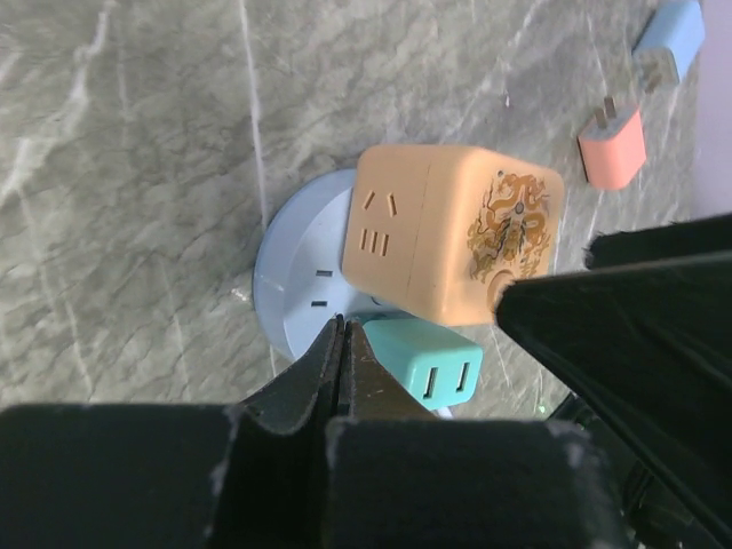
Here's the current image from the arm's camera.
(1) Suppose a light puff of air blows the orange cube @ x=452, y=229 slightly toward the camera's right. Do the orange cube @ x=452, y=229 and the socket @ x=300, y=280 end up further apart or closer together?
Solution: further apart
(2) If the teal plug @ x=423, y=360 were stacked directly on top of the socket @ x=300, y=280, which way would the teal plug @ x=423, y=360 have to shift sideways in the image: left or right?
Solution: left
